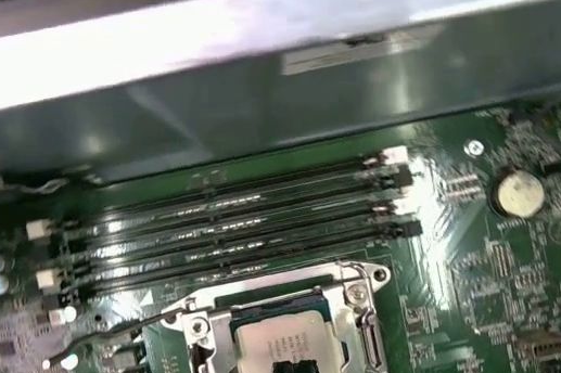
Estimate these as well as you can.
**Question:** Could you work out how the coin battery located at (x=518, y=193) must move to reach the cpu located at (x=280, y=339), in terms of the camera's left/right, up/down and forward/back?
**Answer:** Left: 103 millimeters, down: 63 millimeters, back: 2 millimeters.

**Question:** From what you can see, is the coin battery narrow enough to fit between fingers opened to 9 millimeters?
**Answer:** No.

